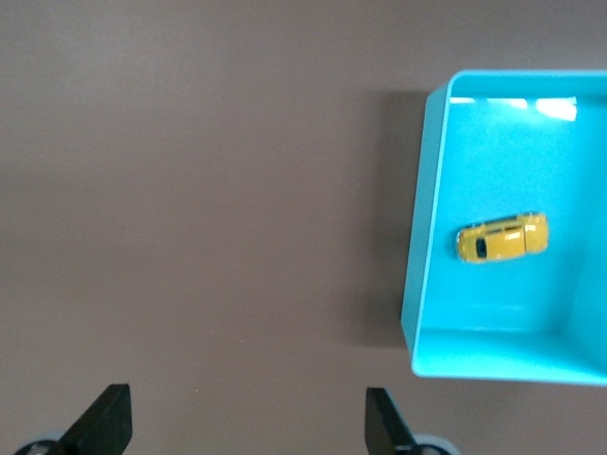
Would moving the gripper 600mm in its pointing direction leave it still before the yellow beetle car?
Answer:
No
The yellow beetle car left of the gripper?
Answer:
No
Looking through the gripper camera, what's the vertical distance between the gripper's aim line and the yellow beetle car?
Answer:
Up 42mm
